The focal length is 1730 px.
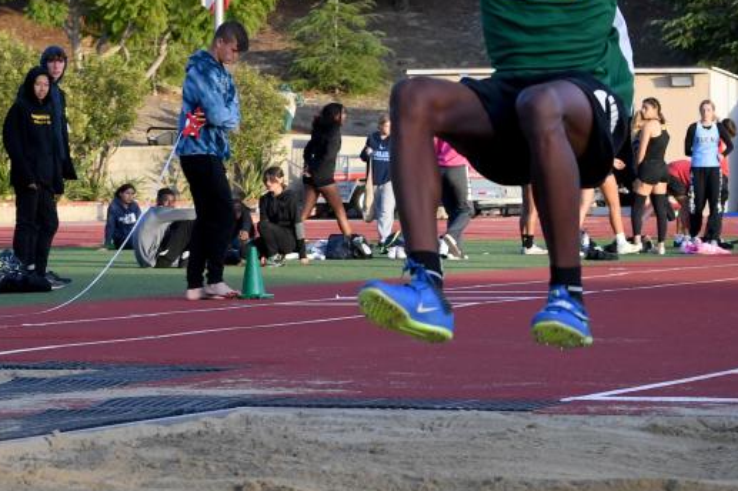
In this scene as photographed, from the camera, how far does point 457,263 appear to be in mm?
18572

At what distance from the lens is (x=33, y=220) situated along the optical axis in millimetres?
14209

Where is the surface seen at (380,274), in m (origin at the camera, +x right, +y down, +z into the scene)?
(0.11, 0.27, 16.29)

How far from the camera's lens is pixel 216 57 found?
40.2 ft

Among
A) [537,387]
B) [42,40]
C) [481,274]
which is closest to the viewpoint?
[537,387]

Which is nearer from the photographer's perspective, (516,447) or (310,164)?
(516,447)

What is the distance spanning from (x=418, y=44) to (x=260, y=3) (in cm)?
701

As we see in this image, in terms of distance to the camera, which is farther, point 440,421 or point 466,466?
point 440,421

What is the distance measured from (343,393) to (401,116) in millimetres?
1911

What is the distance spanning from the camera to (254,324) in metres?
10.8

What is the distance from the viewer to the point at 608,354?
8.71 m

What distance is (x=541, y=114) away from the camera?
537cm

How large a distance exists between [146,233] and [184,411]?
1190 centimetres

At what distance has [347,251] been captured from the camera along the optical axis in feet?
65.6

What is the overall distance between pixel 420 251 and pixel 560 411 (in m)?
1.12

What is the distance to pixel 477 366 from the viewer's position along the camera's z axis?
27.0ft

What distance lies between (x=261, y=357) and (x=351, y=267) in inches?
372

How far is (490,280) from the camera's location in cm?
1557

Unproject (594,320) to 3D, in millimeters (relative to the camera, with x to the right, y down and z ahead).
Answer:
(1402, 465, 10796)

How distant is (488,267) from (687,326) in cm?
746

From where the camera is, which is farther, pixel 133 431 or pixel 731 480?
pixel 133 431

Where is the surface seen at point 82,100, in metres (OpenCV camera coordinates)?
(-6.06, -3.06, 36.46)

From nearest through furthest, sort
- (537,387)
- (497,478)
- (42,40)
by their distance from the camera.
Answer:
1. (497,478)
2. (537,387)
3. (42,40)
